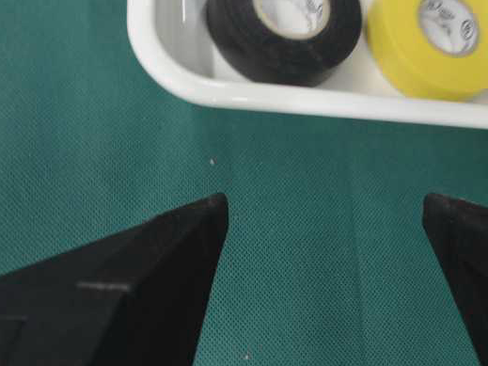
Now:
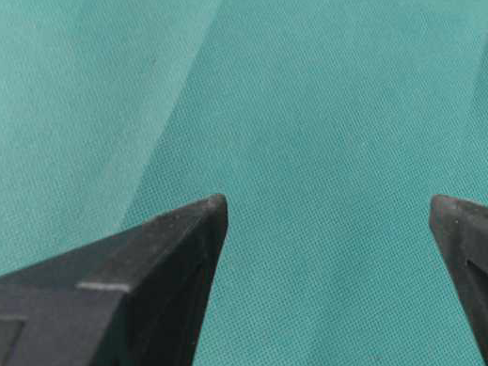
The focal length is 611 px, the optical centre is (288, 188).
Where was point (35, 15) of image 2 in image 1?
out of view
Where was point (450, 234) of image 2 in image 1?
on the gripper
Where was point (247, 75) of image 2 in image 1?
out of view
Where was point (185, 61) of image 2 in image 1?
out of view
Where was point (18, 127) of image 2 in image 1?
out of view
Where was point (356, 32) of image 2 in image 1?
out of view
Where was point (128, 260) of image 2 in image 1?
on the gripper
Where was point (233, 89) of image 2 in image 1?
out of view
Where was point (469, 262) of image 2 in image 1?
on the gripper
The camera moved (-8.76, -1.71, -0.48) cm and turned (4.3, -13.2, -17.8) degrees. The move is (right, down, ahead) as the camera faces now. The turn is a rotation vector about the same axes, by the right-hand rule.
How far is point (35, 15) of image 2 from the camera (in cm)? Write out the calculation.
In image 1: out of view, so can't triangulate
Depth ≈ 24.9 cm
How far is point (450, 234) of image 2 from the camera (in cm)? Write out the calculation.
In image 1: it moves with the camera, so can't triangulate
Depth ≈ 14.0 cm
